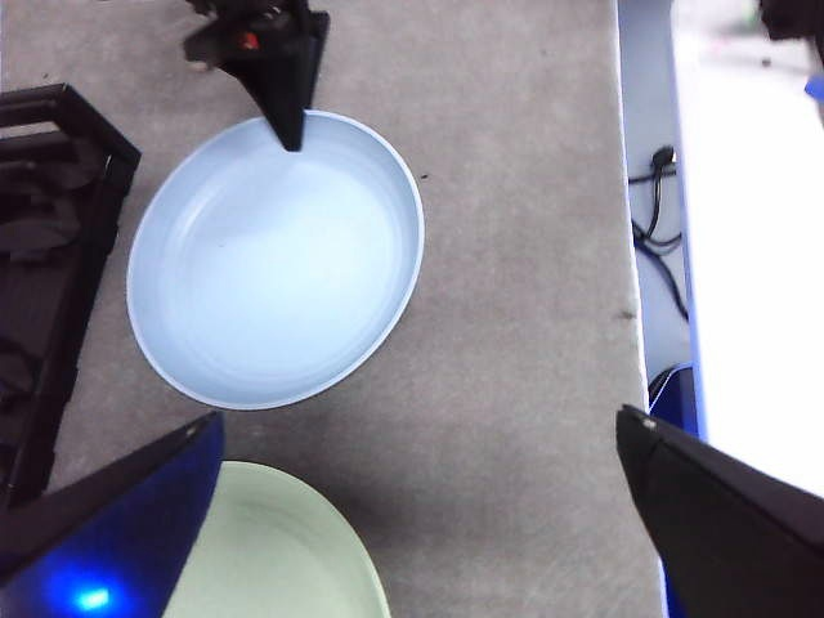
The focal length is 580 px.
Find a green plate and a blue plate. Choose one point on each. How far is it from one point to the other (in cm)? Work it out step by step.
Green plate: at (277, 547), depth ≈ 31.9 cm
Blue plate: at (272, 256), depth ≈ 39.5 cm
Offset in the image plane ≈ 16.7 cm
Depth offset = 39.5 - 31.9 = 7.6 cm
Distance = √(offset in the image plane² + depth offset²) = √(16.7² + 7.6²) = 18.3 cm
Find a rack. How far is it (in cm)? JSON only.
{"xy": [37, 256], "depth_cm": 43.1}
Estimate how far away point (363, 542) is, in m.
0.311
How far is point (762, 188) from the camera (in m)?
0.337
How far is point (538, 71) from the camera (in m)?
0.404
